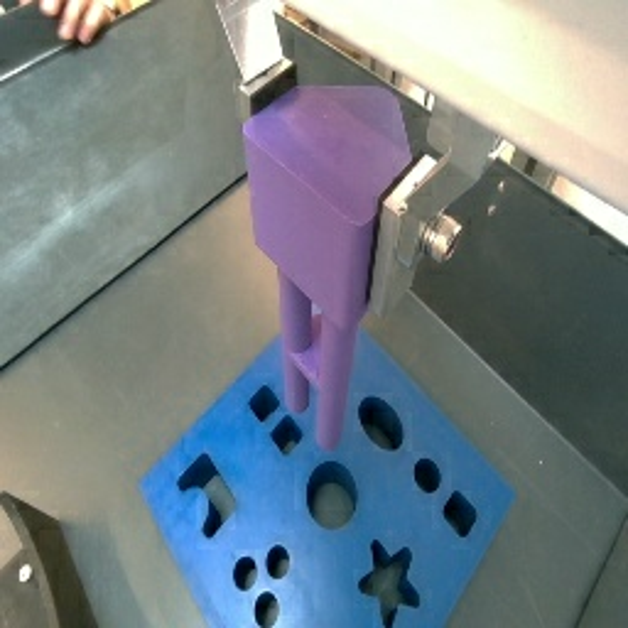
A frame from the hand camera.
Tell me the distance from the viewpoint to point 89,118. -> About 48 centimeters from the camera.
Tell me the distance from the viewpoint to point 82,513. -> About 38 centimeters from the camera.
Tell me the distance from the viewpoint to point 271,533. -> About 31 centimeters from the camera.
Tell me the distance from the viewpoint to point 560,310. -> About 33 centimeters from the camera.
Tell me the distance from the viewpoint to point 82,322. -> About 48 centimeters from the camera.
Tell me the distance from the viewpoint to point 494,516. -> About 31 centimeters from the camera.
